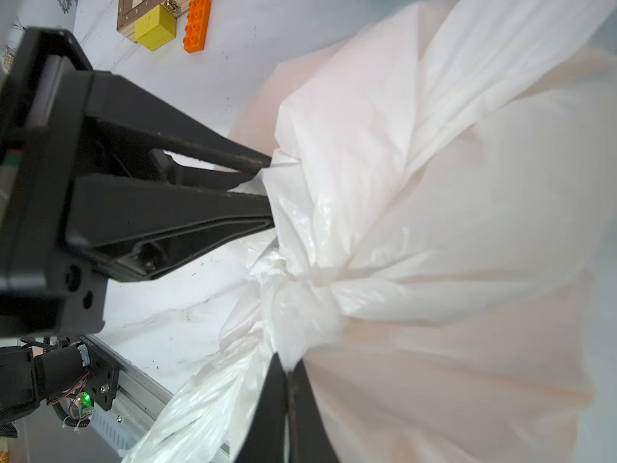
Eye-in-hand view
### How far is the spot at pixel (361, 86) away from the spot at pixel (62, 255)? [inches] No need to be exact. Leave out the unit.
4

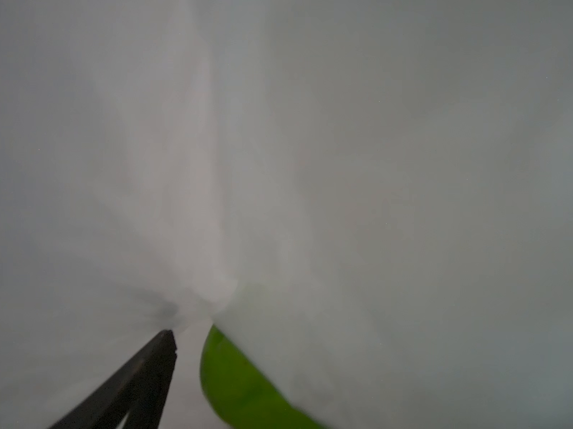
### How far is the spot at pixel (260, 71) away from the green fruit at pixel (238, 386)? [inches] No need to be exact. Leave out the unit.
7

